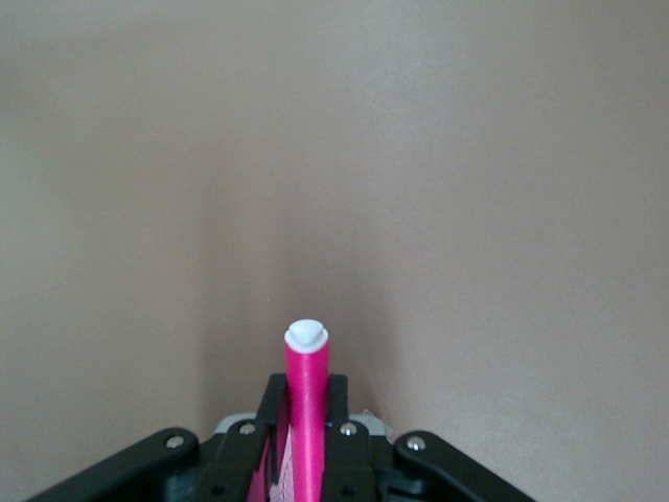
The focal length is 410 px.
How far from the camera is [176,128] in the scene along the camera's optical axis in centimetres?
36.5

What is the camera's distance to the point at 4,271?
13.39 inches

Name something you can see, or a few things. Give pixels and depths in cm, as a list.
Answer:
- magenta pen [306, 403]: 14.4 cm

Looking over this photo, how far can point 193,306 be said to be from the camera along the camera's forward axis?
1.009 ft

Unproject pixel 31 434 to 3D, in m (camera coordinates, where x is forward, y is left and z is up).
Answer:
(0.292, 0.222, -0.132)

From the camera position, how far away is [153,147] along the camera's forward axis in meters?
0.361

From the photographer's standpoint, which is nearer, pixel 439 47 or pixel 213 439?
pixel 213 439

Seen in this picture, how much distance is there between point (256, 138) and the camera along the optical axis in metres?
0.350

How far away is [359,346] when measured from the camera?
28.2 cm

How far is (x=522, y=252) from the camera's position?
28.8 centimetres

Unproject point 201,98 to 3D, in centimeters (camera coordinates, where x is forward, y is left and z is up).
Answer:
(37.2, 12.6, 14.2)

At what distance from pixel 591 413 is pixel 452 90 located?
260mm

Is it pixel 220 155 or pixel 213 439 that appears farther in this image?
pixel 220 155

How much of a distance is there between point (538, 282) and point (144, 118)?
363mm

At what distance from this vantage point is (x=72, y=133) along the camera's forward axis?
0.379 m

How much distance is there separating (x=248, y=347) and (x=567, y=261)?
23.4 centimetres

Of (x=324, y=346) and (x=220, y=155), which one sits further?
(x=220, y=155)

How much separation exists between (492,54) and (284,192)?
8.45 inches
